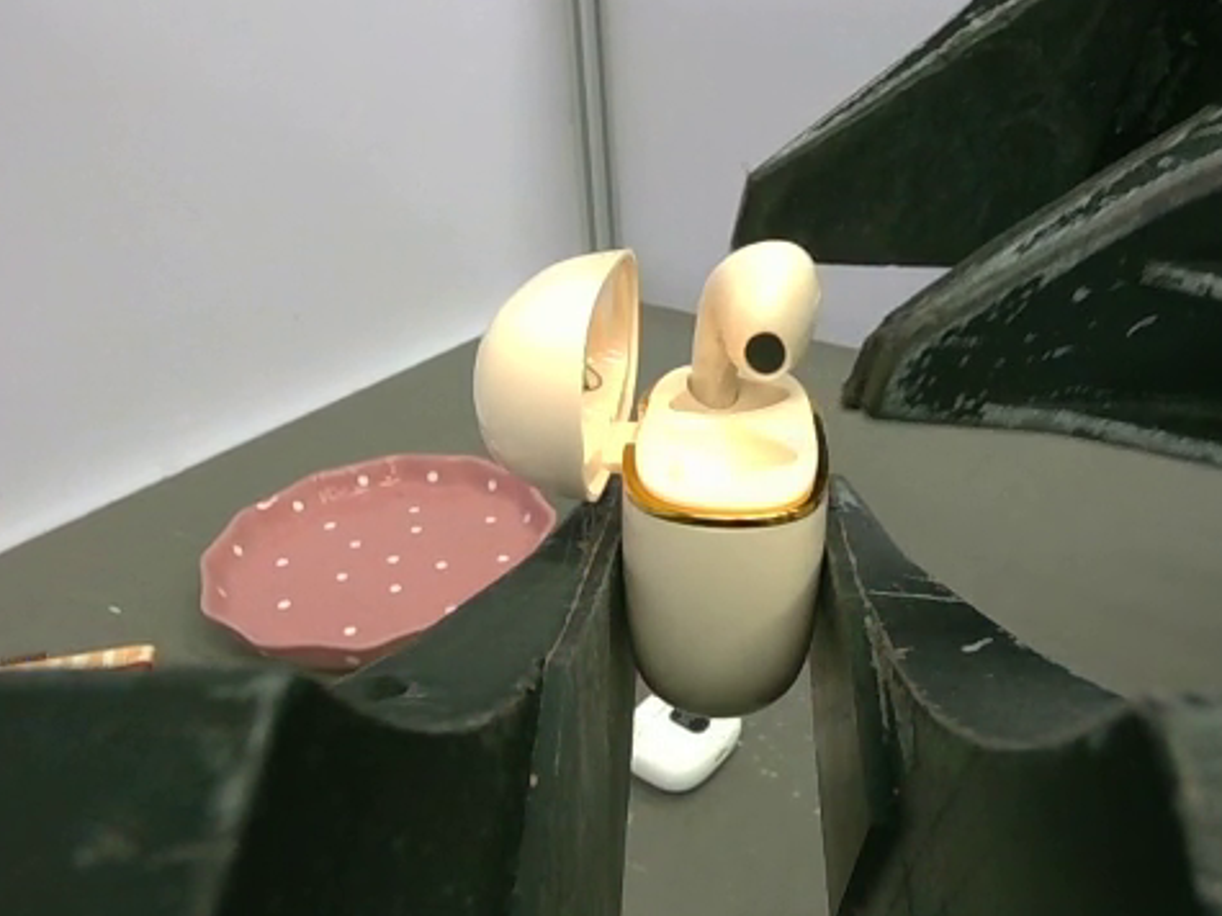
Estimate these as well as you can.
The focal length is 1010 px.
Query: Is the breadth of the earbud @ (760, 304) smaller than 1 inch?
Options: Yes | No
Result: Yes
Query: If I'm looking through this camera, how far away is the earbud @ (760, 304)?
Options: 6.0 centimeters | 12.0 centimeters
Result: 12.0 centimeters
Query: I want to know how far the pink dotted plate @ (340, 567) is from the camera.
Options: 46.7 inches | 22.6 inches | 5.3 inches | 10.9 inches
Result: 22.6 inches
